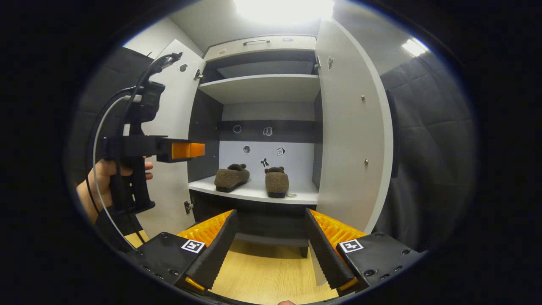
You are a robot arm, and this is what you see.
Which is farther away in this picture, the point at [339, 144] or the point at [356, 166]? Tell me briefly. The point at [339, 144], it's more distant.
Which is farther away in this picture, the point at [334, 228] or the point at [201, 246]? Tell me briefly. The point at [334, 228], it's more distant.
Which is farther away in this picture, the point at [210, 144] or the point at [302, 78]? Tell me briefly. The point at [210, 144], it's more distant.
What is the true 3D distance from the point at [210, 144] to the point at [334, 228] in cm? Tell me briefly. My estimate is 62.1 cm.
